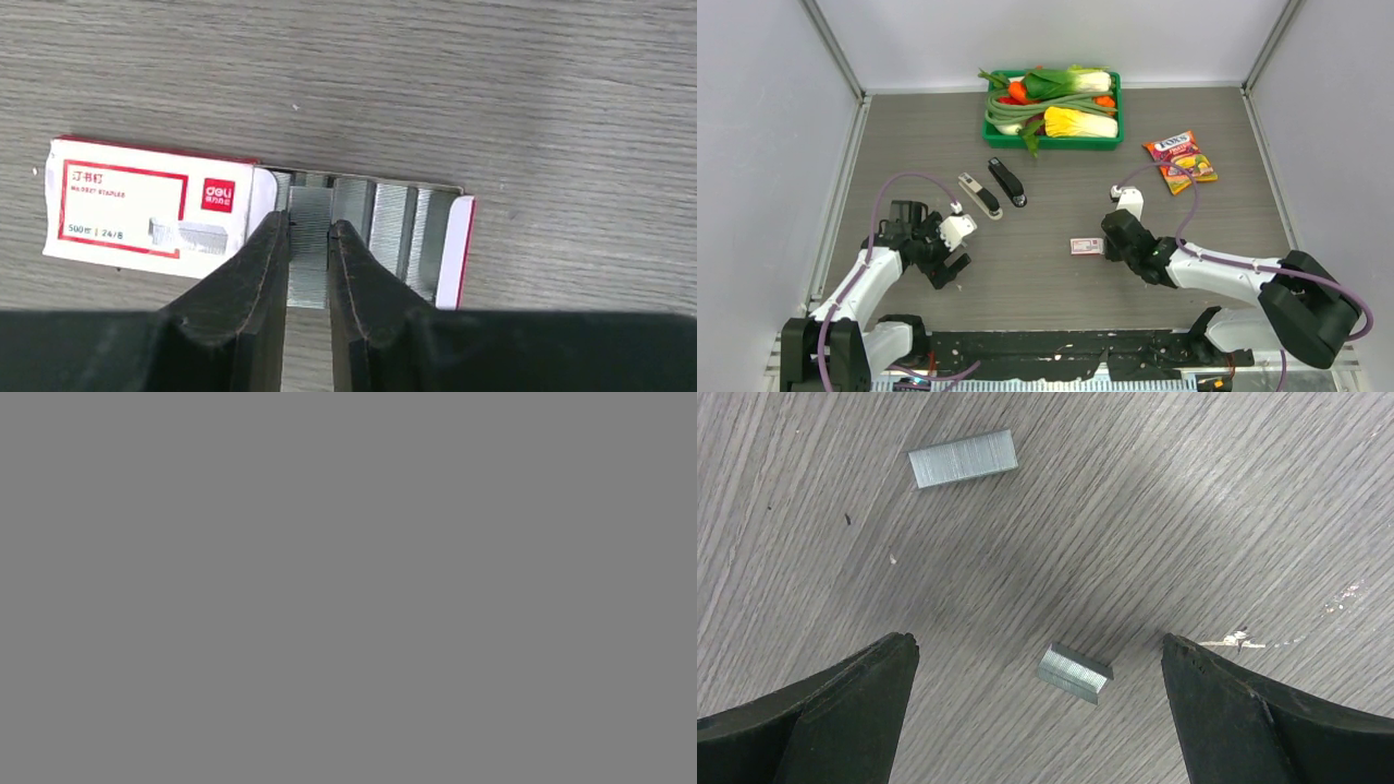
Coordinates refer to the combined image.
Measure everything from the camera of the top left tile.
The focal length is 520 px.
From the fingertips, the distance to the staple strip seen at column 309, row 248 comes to 14 millimetres.
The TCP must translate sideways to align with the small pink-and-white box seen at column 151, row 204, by 50 millimetres left.
